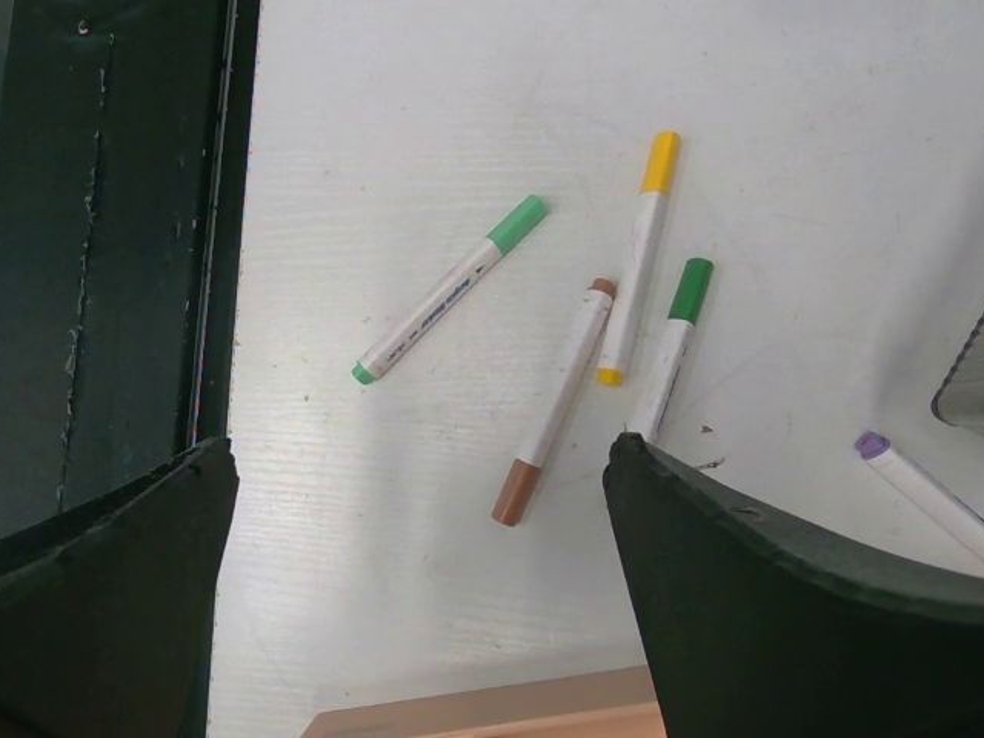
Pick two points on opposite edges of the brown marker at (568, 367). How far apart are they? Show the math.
Physical span ≈ 12.2 cm
Opposite edges: (503, 522), (606, 280)
Span in pixels = √((606 - 503)² + (522 - 280)²) = 263 px
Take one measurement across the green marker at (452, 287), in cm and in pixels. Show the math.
Physical span ≈ 12.4 cm
Opposite edges: (358, 380), (541, 200)
Span in pixels = √((541 - 358)² + (380 - 200)²) = 257 px
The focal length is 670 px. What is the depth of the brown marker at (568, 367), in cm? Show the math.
Distance = focal length × physical span / span in pixels = 670 × 12.2 / 263 = 31.1 cm
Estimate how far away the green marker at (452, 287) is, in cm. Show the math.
Distance = focal length × physical span / span in pixels = 670 × 12.4 / 257 = 32.3 cm
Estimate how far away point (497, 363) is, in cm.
32.2
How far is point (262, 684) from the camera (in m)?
0.325
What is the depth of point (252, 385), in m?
0.339
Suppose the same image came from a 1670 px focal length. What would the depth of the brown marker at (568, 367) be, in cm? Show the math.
Distance = focal length × physical span / span in pixels = 1670 × 12.2 / 263 = 77.5 cm
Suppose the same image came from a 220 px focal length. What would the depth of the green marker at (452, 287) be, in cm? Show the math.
Distance = focal length × physical span / span in pixels = 220 × 12.4 / 257 = 10.6 cm
